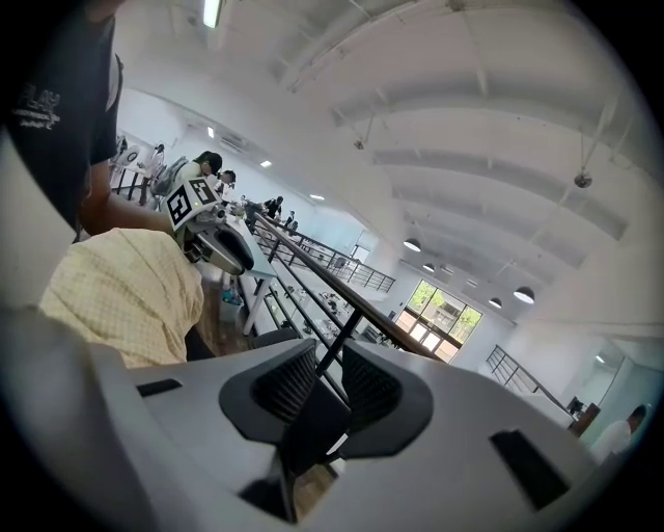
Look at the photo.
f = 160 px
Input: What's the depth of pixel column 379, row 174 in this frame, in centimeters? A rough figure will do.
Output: 426 cm.
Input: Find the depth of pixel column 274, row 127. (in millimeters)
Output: 2368 mm.
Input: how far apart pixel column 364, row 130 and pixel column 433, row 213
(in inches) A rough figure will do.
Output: 128 in.
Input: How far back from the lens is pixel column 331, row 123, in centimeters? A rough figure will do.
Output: 278 cm.
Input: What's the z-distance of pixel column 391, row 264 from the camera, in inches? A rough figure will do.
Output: 261 in.
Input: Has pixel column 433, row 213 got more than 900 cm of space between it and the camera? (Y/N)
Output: N.
